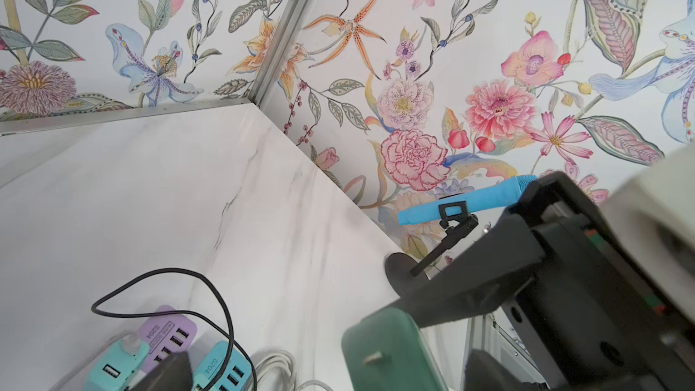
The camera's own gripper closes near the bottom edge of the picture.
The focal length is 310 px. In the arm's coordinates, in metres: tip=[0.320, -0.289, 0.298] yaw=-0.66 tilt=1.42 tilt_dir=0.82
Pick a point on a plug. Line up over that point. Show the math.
Plug: pixel (397, 388)
Spot straight below the gripper: below the picture
Error right in the picture ≈ 0.016 m
Error up in the picture ≈ -0.006 m (measured in the arm's xy plane; from this camera angle, the point appears above the landing spot)
Picture right, in the arm's axes = (cos(yaw), sin(yaw)) = (cos(-0.66), sin(-0.66)) = (0.790, -0.613)
Picture up, in the arm's axes = (-sin(yaw), cos(yaw)) = (0.613, 0.790)
Move = error right · picture right + error up · picture up = 0.016 · (0.790, -0.613) + (-0.006) · (0.613, 0.790) = (0.009, -0.015) m
Goal = tip + move = (0.320, -0.289) + (0.009, -0.015) = (0.329, -0.304) m
Length of the move = √(0.009² + (-0.015)²) = 0.017 m
Already lined up (within 0.02 m)? 0.017 < 0.02, so yes
